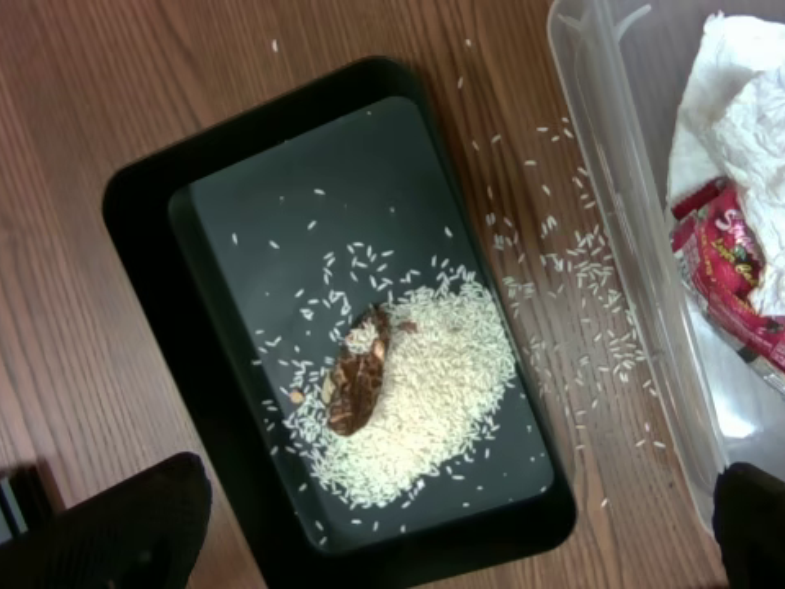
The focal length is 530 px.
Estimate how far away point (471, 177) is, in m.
0.295
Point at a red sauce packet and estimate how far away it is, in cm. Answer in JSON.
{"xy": [715, 247], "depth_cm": 26.3}
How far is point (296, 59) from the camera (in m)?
0.295
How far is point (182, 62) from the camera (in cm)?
30.2
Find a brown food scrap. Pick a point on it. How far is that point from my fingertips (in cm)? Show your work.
Where the fingertips would meet: pixel (460, 485), depth ≈ 9.5 cm
Brown food scrap: pixel (355, 378), depth ≈ 29.4 cm
Ahead = object depth − fingertip depth = 29.4 − 9.5 = 19.9 cm
Right of the fingertips ≈ -6.0 cm
Down from the fingertips ≈ 1.1 cm
Straight-line distance = √(ahead² + right² + down²) = √(19.9² + (-6.0)² + 1.1²) = 20.8 cm
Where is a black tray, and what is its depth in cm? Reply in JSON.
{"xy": [340, 138], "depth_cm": 29.6}
